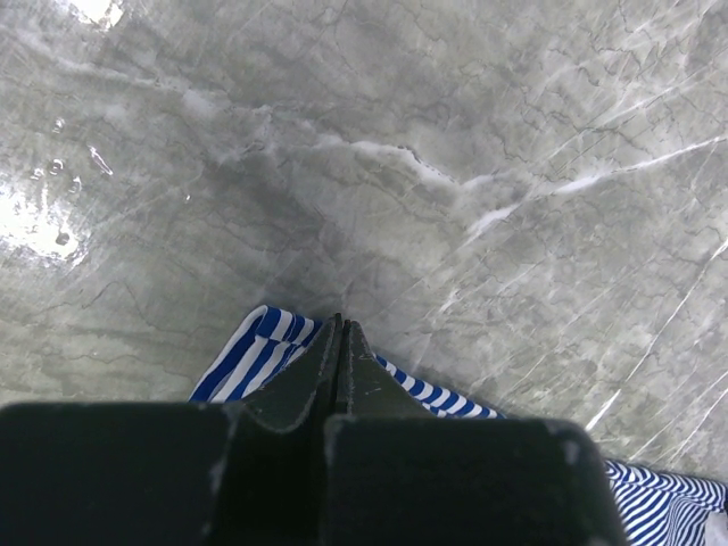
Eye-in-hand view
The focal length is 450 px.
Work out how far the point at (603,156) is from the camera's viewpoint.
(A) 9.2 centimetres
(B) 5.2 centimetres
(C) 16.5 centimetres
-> (C) 16.5 centimetres
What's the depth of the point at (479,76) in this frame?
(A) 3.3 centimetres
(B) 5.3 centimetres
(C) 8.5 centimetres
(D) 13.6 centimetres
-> (D) 13.6 centimetres
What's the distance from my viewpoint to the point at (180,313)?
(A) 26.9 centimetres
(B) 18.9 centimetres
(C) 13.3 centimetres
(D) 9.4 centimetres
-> (C) 13.3 centimetres
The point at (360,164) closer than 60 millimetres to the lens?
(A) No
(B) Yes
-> (A) No
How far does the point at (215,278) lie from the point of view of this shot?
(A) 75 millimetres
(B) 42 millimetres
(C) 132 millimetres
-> (C) 132 millimetres
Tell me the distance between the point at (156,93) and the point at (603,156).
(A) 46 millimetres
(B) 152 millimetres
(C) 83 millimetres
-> (B) 152 millimetres
